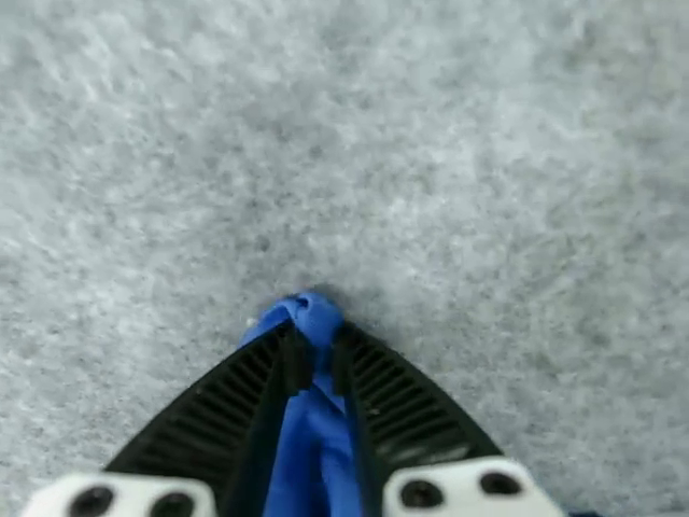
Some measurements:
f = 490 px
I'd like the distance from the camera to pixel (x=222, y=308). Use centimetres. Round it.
Its depth is about 12 cm.
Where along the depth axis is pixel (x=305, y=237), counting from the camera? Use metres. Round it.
It's 0.11 m away.
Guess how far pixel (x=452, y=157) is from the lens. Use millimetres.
It's about 90 mm away.
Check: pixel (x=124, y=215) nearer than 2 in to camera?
no
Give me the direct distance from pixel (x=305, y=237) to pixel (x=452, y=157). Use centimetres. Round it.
Roughly 3 cm.
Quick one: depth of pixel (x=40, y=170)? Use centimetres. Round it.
Depth: 10 cm.
